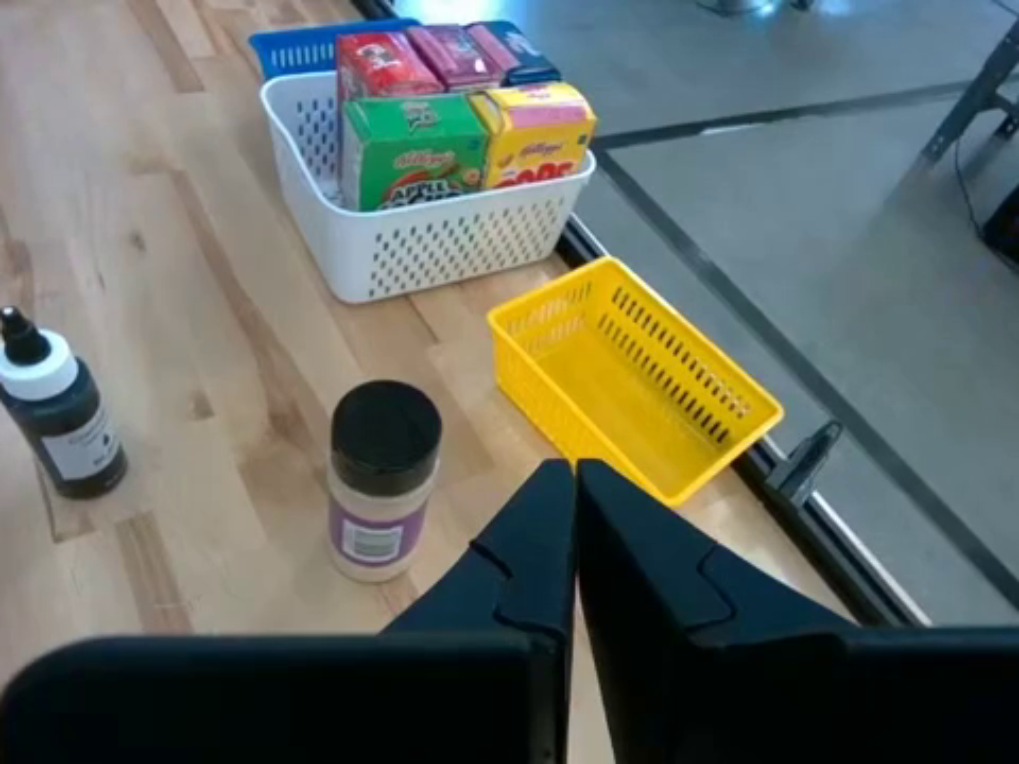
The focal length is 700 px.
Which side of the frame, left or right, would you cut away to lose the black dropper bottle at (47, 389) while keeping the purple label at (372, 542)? Left
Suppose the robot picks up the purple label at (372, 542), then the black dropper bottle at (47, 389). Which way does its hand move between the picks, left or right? Left
